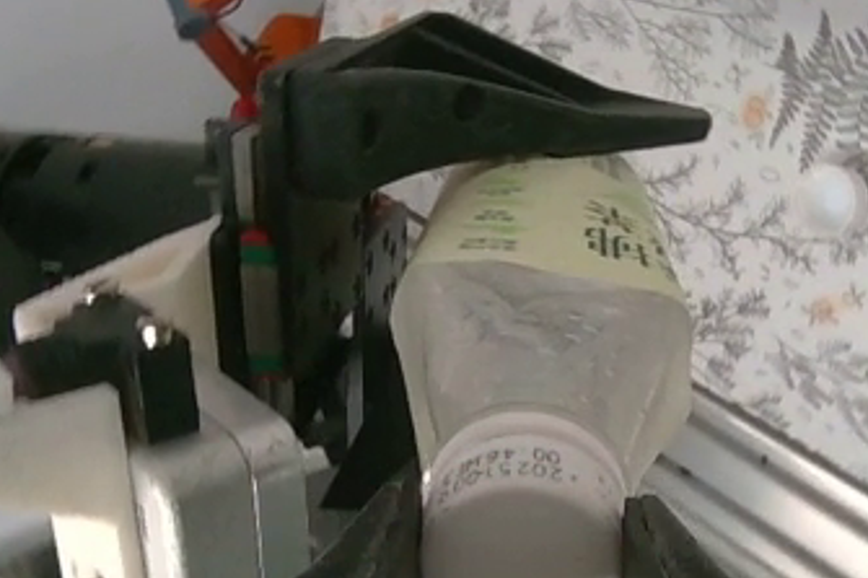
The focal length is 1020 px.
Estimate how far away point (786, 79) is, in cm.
45.4
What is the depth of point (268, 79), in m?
0.178
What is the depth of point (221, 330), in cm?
19.5
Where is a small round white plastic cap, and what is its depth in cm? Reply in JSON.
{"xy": [833, 193], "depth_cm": 44.6}
